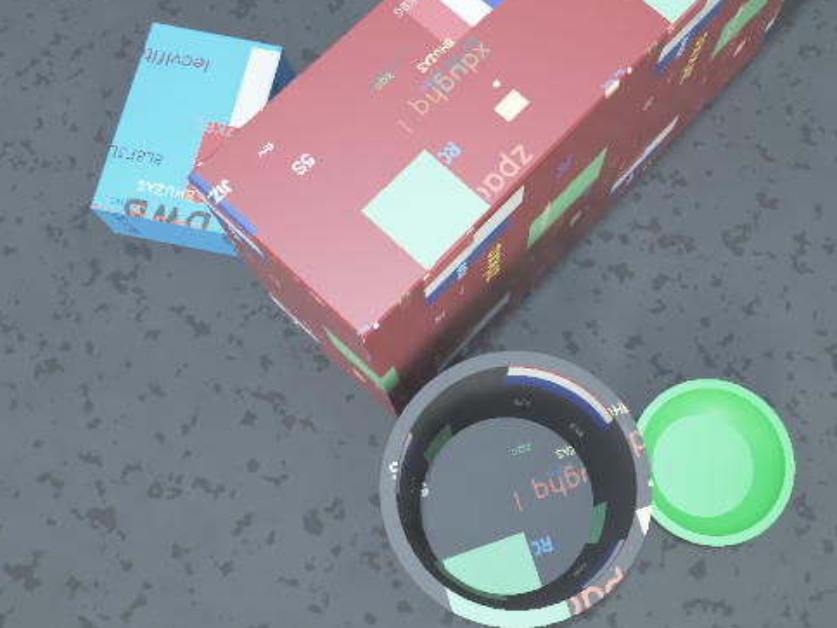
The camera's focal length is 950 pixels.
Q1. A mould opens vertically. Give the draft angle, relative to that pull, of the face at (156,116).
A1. 90 degrees

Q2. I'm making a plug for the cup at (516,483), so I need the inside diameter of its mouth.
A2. 0.072 metres

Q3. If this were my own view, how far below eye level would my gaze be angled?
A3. 74 degrees

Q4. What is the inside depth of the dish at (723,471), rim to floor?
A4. 0.015 metres

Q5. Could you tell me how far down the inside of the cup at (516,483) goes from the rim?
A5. 0.079 metres

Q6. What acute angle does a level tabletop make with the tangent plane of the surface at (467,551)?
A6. 0 degrees

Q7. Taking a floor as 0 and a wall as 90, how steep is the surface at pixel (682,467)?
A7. 0 degrees

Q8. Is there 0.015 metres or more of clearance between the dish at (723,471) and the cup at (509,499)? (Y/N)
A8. N

